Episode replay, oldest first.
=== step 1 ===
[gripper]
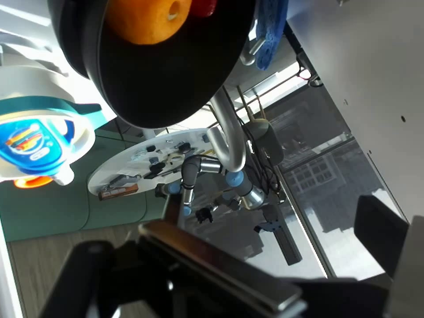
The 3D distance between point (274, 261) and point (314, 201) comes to 0.88 m.
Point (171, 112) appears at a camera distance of 0.31 m.
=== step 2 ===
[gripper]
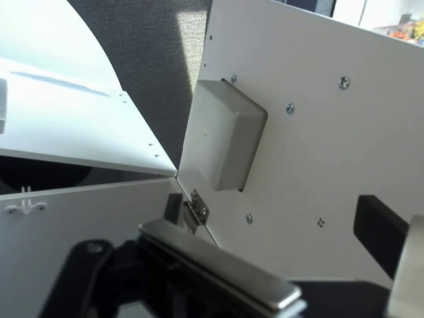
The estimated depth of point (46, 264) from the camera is 0.42 m.
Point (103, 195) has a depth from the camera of 0.41 m.
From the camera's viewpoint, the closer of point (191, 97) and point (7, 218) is point (7, 218).
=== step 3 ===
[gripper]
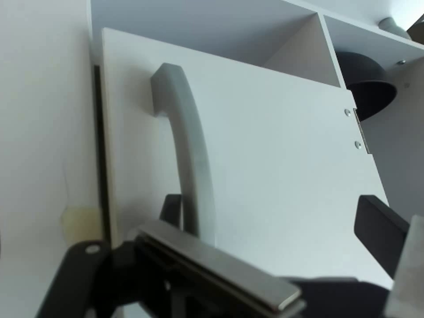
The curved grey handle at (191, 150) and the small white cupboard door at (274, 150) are 0.10 m apart.
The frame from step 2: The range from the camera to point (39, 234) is 0.39 m.
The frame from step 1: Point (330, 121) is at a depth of 3.66 m.
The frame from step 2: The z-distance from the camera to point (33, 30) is 0.59 m.
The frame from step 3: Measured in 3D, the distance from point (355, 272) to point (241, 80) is 0.16 m.
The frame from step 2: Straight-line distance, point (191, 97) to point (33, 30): 1.11 m.
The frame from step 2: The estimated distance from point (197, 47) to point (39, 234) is 1.31 m.
